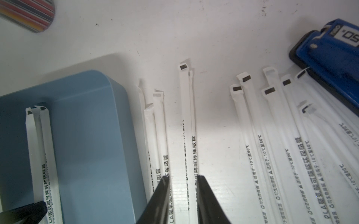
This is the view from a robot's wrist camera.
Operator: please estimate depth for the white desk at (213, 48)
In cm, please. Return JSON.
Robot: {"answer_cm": 16}
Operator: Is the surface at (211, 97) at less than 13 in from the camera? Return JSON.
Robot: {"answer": true}
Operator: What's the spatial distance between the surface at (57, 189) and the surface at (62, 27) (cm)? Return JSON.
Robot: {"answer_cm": 23}
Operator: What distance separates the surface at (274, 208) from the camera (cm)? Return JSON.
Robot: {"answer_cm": 15}
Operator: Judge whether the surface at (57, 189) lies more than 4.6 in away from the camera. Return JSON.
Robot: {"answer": true}
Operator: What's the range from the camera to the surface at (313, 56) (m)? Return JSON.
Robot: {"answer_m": 0.14}
